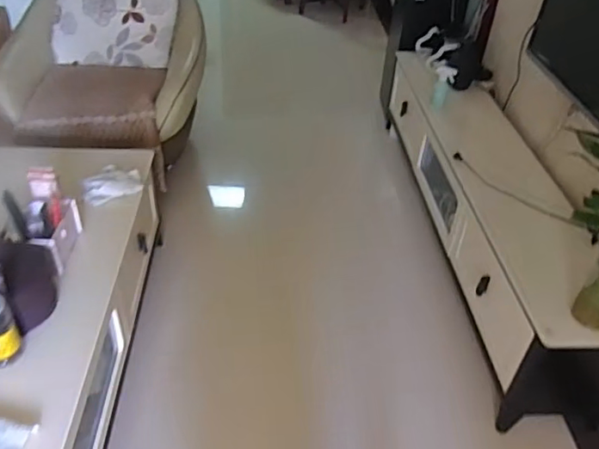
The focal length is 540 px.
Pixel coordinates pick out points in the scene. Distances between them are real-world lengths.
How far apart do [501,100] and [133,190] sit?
1.643m

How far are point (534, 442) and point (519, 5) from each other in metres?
1.625

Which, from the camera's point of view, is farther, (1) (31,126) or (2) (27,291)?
(1) (31,126)

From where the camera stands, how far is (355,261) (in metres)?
2.279

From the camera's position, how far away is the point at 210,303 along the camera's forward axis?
2.138m

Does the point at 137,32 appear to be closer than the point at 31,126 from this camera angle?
No

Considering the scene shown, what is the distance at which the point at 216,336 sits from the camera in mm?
1959

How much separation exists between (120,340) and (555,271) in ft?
4.296

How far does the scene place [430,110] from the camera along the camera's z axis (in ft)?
7.595

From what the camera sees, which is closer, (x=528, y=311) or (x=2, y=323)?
(x=2, y=323)

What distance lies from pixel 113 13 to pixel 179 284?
1.281m

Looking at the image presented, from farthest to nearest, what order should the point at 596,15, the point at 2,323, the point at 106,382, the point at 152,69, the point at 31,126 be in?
the point at 152,69, the point at 31,126, the point at 596,15, the point at 106,382, the point at 2,323

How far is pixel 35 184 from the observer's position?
4.969 ft

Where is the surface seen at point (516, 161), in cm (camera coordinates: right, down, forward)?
(86.7, -25.2, 220.5)

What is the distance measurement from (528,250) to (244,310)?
1.034 m

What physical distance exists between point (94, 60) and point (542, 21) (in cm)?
190.5

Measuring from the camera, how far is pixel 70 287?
158.4 cm

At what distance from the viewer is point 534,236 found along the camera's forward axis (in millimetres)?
1711

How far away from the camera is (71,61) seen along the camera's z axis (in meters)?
2.493

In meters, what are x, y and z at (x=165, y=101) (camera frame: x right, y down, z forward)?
(-0.562, -0.515, 2.269)

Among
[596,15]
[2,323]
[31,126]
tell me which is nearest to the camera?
[2,323]

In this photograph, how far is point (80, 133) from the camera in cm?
221.3

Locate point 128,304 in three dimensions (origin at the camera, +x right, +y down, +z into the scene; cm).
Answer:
(-52.8, 24.9, 166.5)
